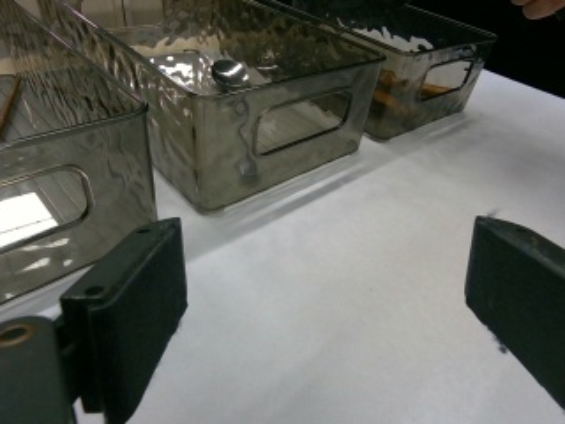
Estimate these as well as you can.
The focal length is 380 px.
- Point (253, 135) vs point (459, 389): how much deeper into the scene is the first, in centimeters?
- 5.2 centimeters.
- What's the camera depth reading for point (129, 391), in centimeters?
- 7.0 centimeters.
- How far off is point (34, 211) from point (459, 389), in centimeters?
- 24.1 centimeters.
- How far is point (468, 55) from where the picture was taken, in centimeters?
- 33.8 centimeters.
